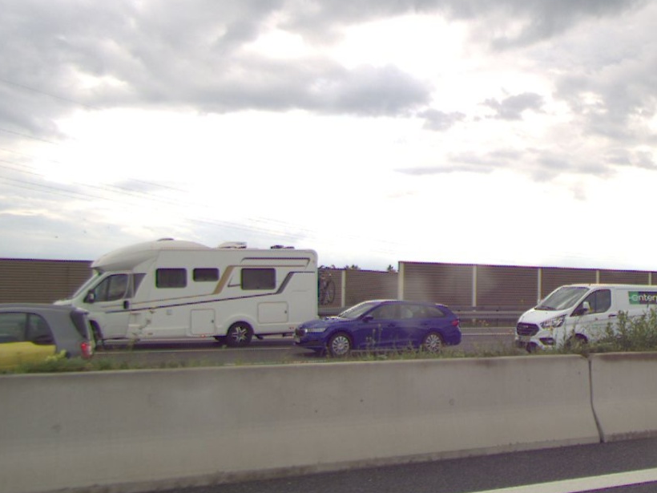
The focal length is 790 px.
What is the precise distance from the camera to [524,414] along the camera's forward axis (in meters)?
6.93

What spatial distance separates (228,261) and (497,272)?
61.1ft

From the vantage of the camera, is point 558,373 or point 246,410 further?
point 558,373

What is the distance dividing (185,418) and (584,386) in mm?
3626

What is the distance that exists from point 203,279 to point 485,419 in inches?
690

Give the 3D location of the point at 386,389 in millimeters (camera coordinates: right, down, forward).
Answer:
(488, 1137, 6546)

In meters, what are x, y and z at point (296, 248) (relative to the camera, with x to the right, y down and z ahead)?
(-0.86, 0.06, 24.46)

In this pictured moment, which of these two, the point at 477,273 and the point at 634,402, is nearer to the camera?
the point at 634,402

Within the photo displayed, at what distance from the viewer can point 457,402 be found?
22.2 ft

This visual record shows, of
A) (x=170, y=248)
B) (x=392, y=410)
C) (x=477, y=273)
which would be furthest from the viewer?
(x=477, y=273)

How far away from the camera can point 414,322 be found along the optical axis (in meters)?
21.6

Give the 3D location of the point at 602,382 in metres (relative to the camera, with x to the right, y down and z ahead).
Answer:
(2.63, 1.26, 7.26)

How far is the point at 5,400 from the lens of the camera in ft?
18.8

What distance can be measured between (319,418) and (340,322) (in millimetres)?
14817

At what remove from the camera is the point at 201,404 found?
6.12 meters

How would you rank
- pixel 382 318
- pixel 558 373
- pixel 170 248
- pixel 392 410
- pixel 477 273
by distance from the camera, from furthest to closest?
1. pixel 477 273
2. pixel 170 248
3. pixel 382 318
4. pixel 558 373
5. pixel 392 410

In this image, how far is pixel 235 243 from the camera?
2390 centimetres

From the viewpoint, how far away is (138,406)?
596 centimetres

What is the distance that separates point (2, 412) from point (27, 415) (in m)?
0.14

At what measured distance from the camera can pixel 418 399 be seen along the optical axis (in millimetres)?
6651

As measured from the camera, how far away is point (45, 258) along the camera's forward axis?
40204 mm

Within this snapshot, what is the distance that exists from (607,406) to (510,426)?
115 centimetres

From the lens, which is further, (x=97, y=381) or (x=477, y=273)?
(x=477, y=273)
